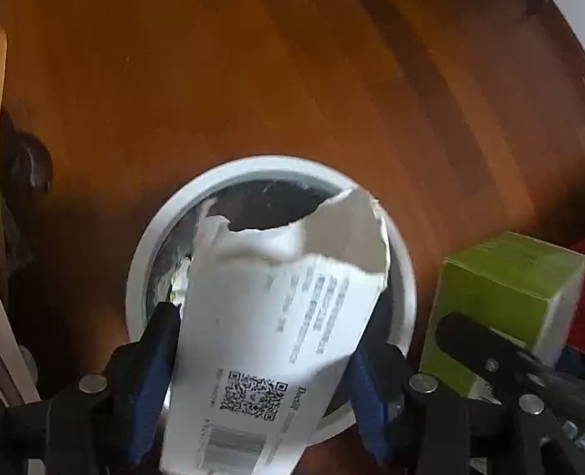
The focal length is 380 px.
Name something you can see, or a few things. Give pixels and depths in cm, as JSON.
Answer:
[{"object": "reddish-brown wooden floor", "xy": [250, 51], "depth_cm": 62.7}, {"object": "round white trash bin", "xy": [398, 261], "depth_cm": 33.9}, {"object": "torn white package", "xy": [281, 336], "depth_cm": 9.9}]

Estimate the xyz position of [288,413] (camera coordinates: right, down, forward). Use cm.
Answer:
(0.0, 5.4, 10.9)

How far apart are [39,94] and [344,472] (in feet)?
2.694

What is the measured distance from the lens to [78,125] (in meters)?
0.512

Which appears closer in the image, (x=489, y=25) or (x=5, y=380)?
(x=5, y=380)

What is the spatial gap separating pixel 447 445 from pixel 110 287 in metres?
0.521

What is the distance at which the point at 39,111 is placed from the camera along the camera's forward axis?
0.492 meters

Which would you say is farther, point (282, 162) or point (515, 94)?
point (515, 94)

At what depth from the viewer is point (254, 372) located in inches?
4.05

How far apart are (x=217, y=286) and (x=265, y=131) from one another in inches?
21.54

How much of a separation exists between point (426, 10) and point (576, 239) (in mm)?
759

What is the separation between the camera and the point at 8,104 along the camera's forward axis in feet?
1.554

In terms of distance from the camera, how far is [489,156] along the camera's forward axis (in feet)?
2.578

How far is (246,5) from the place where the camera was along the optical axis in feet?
2.112

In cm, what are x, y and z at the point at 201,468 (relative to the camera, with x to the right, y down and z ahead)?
(-3.2, 8.8, 12.1)

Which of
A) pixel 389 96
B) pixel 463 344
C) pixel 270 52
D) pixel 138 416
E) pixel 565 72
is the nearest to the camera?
pixel 138 416

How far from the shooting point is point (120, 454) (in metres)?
0.064

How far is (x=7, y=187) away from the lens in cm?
40.8
